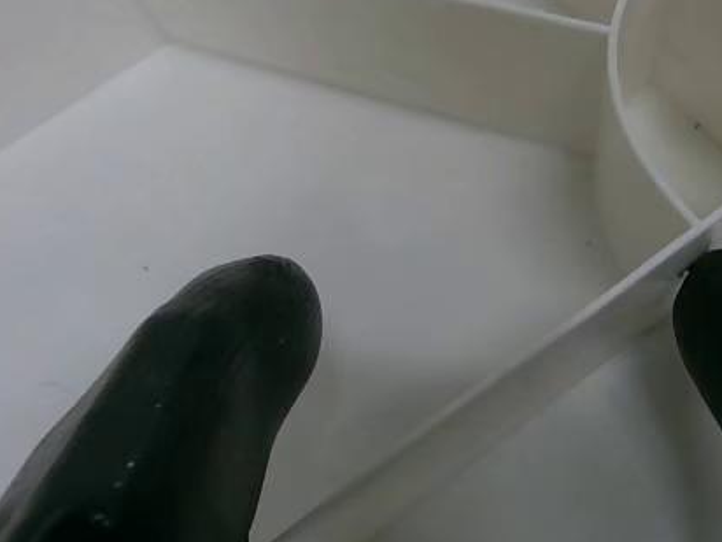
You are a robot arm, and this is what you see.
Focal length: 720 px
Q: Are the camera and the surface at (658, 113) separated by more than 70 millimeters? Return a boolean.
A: true
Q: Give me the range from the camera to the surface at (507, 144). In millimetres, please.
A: 127 millimeters
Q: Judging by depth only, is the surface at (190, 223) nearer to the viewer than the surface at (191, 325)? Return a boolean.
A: false
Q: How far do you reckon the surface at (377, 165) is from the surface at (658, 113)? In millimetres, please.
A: 51 millimeters
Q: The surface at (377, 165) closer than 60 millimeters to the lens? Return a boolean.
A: false
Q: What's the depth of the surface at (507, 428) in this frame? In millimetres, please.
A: 98 millimeters
